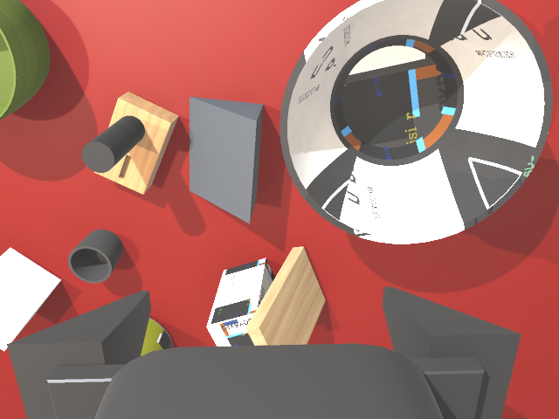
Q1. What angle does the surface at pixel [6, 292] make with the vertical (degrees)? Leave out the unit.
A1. 0

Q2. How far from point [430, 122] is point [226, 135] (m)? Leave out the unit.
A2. 0.139

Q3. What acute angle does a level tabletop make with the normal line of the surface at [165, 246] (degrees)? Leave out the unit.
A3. 90

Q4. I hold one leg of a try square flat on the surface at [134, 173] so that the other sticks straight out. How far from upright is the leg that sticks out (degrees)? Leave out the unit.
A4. 0

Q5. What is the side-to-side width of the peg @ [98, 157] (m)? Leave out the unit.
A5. 0.019

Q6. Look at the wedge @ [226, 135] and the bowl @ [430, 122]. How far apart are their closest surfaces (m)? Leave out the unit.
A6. 0.028

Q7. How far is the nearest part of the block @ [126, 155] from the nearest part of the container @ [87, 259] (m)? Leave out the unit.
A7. 0.055

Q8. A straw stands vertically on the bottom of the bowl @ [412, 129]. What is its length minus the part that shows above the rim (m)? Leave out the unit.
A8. 0.070

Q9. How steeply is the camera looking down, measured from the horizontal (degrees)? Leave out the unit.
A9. 63

